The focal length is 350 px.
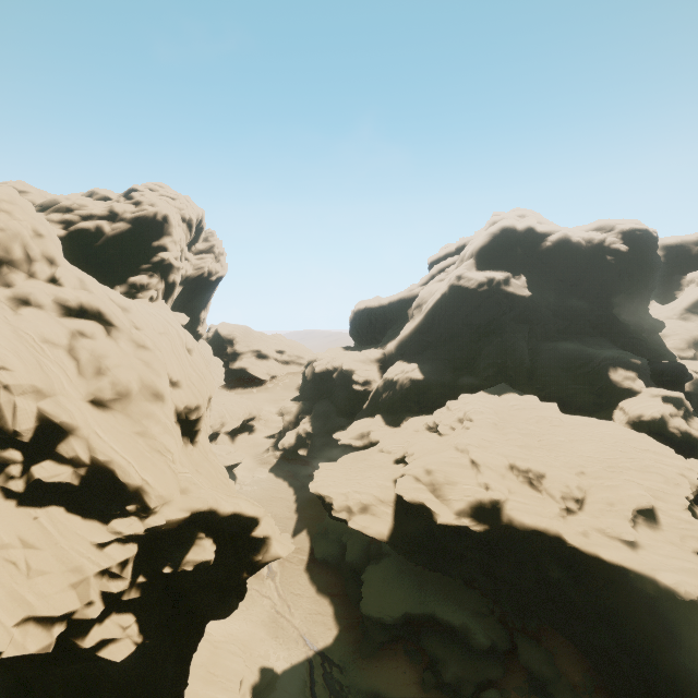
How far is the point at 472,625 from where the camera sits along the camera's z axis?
32750 millimetres

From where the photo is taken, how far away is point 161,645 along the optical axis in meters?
20.5

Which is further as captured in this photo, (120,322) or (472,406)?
(472,406)

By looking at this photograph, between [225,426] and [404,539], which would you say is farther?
[225,426]

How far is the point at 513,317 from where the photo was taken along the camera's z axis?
6162 centimetres

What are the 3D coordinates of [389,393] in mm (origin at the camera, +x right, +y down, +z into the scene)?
(6826, 7372, 58250)

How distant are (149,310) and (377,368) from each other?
152 ft

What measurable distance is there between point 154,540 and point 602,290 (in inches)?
2905

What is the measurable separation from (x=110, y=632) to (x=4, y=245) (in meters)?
28.3

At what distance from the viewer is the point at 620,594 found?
25.5 metres

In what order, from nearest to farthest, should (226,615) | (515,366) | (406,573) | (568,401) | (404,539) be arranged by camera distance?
(226,615)
(404,539)
(406,573)
(568,401)
(515,366)

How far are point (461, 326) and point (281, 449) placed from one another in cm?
4143

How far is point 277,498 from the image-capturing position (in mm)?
56312

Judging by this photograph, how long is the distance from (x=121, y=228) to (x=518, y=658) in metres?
59.8

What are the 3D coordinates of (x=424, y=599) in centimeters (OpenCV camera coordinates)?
(783, 2586, 3606)

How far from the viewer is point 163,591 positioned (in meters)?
19.9

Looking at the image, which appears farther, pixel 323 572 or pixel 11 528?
pixel 323 572

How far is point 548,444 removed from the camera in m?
37.6

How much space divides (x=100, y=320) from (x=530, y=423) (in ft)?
148

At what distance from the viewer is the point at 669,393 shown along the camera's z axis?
147ft

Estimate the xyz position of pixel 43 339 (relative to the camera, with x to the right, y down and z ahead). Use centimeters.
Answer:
(-2078, -63, 2370)

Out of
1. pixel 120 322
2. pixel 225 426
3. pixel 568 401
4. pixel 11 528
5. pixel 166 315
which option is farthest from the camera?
pixel 225 426

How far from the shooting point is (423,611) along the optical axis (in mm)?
34781
